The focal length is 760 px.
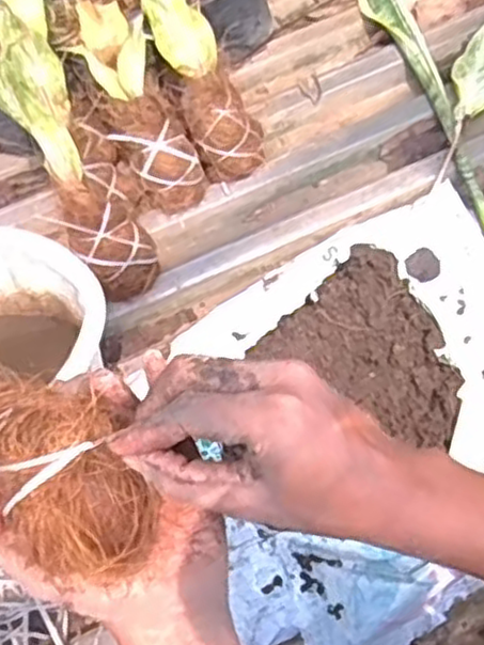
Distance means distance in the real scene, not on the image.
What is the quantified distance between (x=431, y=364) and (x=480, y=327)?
60 millimetres

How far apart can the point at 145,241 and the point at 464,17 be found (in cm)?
48.8

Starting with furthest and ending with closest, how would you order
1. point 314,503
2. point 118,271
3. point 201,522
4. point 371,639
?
1. point 118,271
2. point 371,639
3. point 201,522
4. point 314,503

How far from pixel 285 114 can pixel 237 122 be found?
0.100m

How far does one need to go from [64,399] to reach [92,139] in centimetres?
53.7

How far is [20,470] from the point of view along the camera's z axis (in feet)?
1.192

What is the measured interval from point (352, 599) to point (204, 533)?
0.301 m

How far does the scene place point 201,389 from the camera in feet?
1.149

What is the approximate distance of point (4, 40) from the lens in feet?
2.593

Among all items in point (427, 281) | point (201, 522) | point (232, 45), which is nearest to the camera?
point (201, 522)

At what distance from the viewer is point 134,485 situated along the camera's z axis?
0.359 metres

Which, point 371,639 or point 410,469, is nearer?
point 410,469

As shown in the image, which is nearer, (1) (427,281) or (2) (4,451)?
(2) (4,451)

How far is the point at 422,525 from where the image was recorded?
351 millimetres

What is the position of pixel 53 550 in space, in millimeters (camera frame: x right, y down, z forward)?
(-85, 104, 353)

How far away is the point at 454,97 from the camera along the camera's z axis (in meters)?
0.873

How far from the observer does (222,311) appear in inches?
31.34

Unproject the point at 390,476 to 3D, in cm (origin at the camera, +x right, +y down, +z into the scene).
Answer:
(7.1, 7.3, 35.5)

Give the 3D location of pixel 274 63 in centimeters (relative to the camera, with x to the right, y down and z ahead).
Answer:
(4.2, -32.0, 95.9)

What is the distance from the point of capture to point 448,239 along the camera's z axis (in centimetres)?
75.0

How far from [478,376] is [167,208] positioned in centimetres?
39.8

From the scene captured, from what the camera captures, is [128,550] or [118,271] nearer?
[128,550]

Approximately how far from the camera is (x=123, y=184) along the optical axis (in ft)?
2.868
